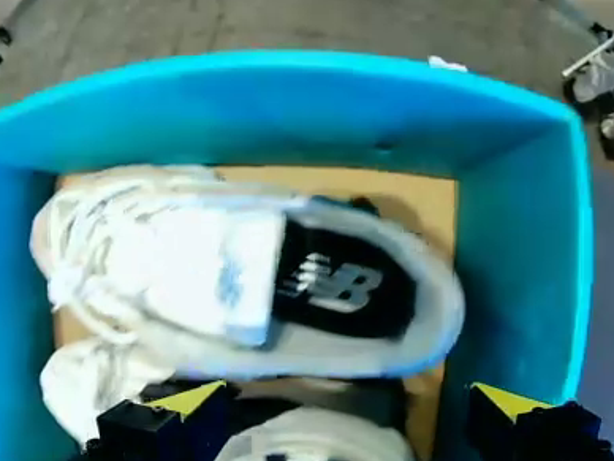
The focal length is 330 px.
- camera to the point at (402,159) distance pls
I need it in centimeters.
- approximately 20.3 cm
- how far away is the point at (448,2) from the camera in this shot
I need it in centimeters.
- approximately 107.6 cm
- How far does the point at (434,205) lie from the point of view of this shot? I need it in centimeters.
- approximately 23.6 cm
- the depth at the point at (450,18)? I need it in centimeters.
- approximately 106.8 cm
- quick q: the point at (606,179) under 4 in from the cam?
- nope
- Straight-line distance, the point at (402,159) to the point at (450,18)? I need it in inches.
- approximately 51.1 in
